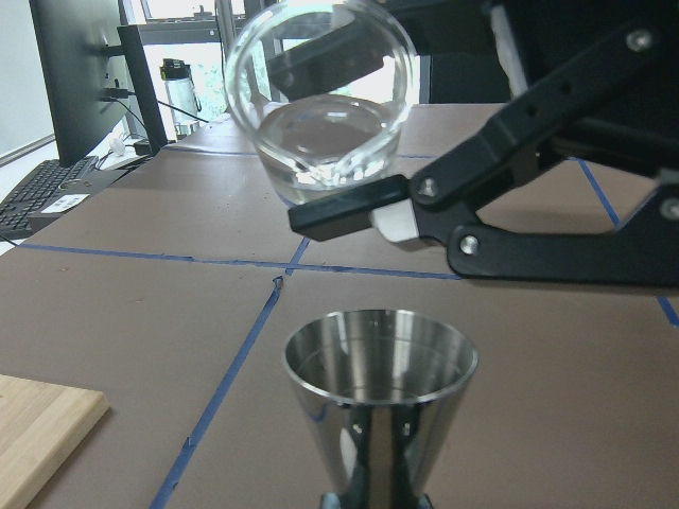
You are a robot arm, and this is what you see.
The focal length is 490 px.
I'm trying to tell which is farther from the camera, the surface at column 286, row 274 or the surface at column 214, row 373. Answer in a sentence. Between the surface at column 214, row 373 and the surface at column 286, row 274, the one that lies farther from the camera is the surface at column 286, row 274.
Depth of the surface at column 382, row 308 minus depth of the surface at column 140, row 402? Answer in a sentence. The surface at column 382, row 308 sits deeper in the scene than the surface at column 140, row 402, by 9.7 cm.
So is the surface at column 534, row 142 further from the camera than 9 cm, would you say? yes
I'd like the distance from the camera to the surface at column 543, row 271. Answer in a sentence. The estimated depth of the surface at column 543, row 271 from the camera is 12.3 cm.
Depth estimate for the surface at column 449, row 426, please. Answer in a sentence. From where the picture was taken, the surface at column 449, row 426 is about 16.7 cm away.
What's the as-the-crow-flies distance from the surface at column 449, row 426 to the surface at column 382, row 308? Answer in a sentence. Going straight from the surface at column 449, row 426 to the surface at column 382, row 308 covers 34.7 cm.
